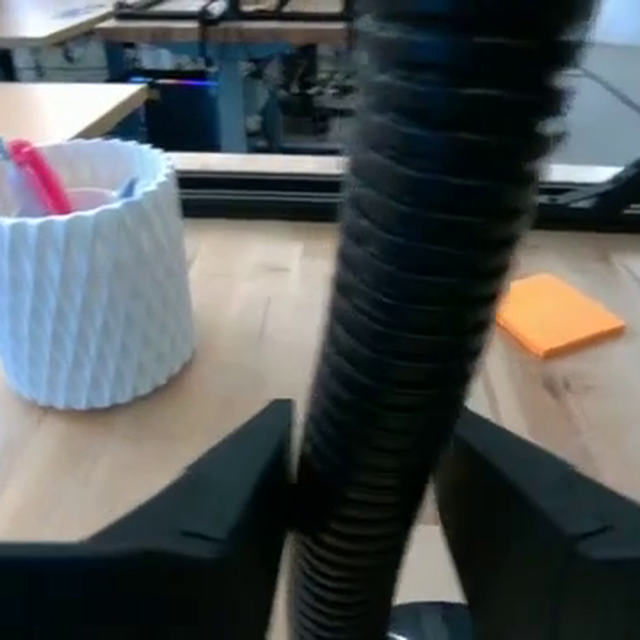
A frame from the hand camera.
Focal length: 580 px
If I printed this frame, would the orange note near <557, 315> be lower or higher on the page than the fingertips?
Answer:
Higher.
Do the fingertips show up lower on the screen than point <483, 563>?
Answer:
No.
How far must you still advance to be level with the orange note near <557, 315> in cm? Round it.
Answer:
About 29 centimeters.
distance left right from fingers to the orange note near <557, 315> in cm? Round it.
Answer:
Right: 16 centimeters.
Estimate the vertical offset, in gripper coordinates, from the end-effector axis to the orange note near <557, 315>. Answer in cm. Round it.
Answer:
Down: 8 centimeters.
